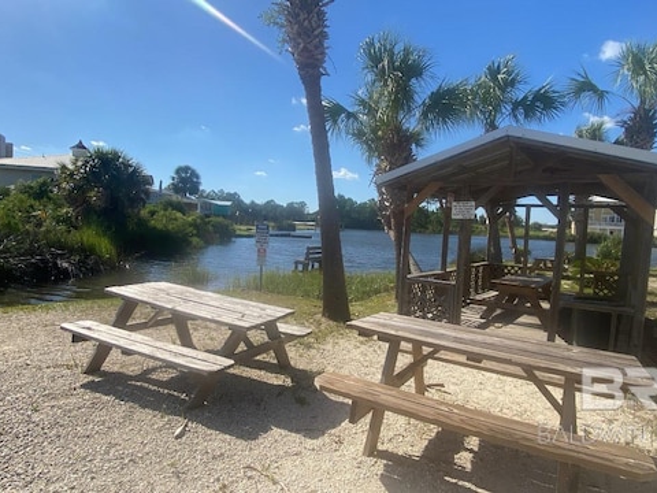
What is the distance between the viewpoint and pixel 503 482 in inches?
111

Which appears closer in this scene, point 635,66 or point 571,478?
point 571,478

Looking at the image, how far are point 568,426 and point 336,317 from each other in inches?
199

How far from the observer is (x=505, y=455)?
10.4 ft

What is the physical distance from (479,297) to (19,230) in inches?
517

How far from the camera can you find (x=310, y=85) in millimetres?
7454

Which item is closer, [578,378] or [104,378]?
[578,378]

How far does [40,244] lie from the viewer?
13.7 m

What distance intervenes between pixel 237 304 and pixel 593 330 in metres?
6.25

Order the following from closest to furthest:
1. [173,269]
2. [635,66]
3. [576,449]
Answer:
[576,449], [635,66], [173,269]

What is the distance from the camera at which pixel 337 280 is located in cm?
749

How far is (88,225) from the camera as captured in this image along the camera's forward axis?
1939 cm

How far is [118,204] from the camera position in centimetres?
2206

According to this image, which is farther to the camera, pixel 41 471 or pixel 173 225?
pixel 173 225

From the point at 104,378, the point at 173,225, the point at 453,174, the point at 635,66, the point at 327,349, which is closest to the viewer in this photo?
the point at 104,378

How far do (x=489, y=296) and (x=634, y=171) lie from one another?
3.46m

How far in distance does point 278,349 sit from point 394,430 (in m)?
1.65

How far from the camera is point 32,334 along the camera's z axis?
5852 mm

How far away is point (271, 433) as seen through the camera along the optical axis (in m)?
3.36

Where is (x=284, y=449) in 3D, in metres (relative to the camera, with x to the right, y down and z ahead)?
(-0.32, 1.45, 3.11)

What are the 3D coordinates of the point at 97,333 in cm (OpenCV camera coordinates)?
(-224, 85, 426)

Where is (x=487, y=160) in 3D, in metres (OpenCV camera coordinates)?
(2.33, -1.25, 6.31)

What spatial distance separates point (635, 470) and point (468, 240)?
480 centimetres
